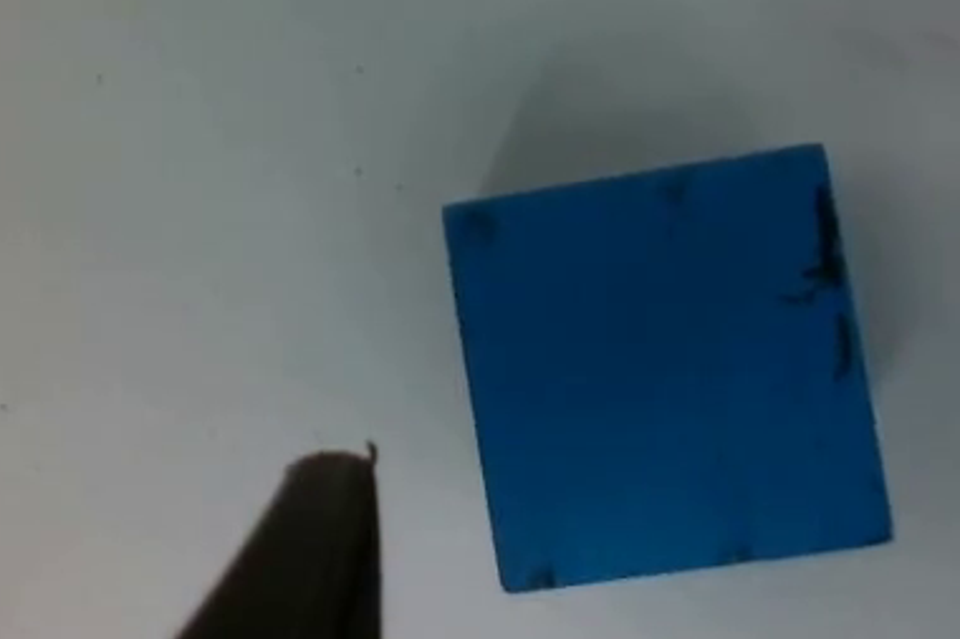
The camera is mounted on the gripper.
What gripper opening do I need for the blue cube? About 4.8 centimetres, judging by the image.
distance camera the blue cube 19.3 centimetres.
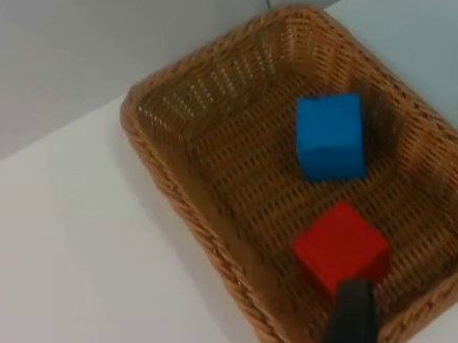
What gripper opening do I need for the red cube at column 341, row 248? About 5.3 centimetres, judging by the image.
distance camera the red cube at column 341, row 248 42.6 centimetres.
